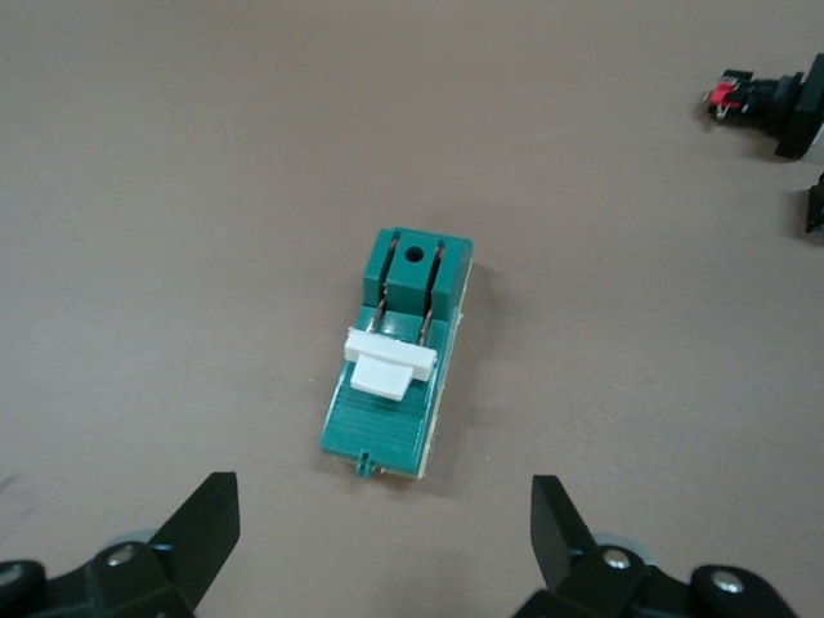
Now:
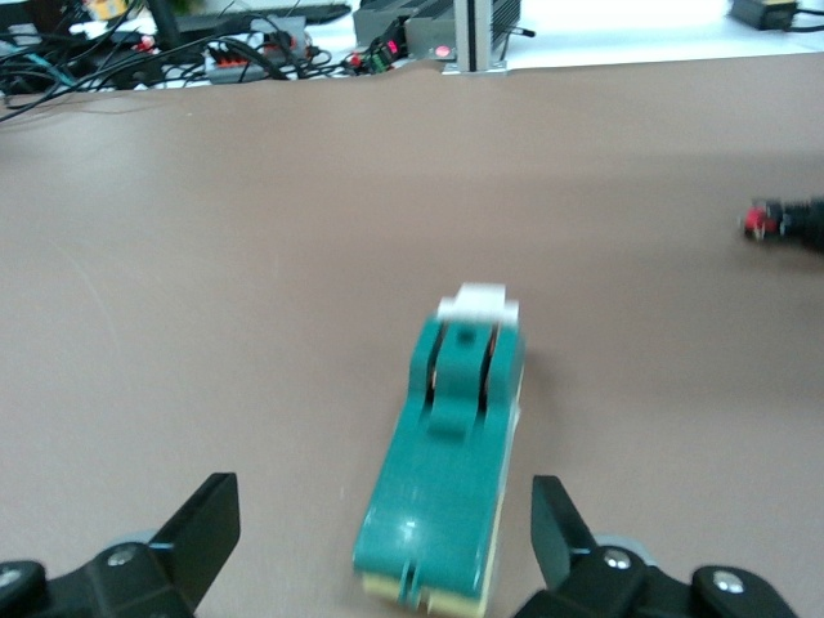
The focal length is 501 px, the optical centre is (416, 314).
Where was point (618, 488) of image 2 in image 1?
[539, 377]
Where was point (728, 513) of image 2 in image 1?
[621, 397]
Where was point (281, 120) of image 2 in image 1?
out of view
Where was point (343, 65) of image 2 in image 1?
out of view
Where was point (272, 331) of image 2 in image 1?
[233, 216]
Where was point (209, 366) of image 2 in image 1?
[176, 255]
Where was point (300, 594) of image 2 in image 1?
[282, 461]
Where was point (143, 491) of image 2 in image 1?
[139, 378]
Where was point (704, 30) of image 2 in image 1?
out of view
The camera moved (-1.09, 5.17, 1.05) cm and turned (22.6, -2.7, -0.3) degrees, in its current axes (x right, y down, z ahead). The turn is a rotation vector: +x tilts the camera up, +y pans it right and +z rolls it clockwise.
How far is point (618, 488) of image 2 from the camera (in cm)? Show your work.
Match in image 1: (539, 377)
Lens distortion: small
Without the rotation = (539, 377) rotated by (-22.6, 2.7, 0.3) degrees = (584, 604)
Parallax in y = 604 - 488 = 116 px
Pixels from centre = 604 - 314 = 290 px
Depth = (focal length × move down - pixels from centre × move ahead) / parallax = (501 × 5.17 - 290 × 1.05) / 116 = (2590.17 - 304.5) / 116 = 2285.67 / 116 = 19.7 cm
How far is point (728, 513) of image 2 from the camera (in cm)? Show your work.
Match in image 1: (621, 397)
Lens distortion: small
Without the rotation = (621, 397) rotated by (-22.6, 2.7, 0.3) degrees = (685, 634)
Parallax in y = 634 - 513 = 121 px
Pixels from centre = 634 - 314 = 320 px
Depth = (focal length × move down - pixels from centre × move ahead) / parallax = (501 × 5.17 - 320 × 1.05) / 121 = (2590.17 - 336) / 121 = 2254.17 / 121 = 18.6 cm
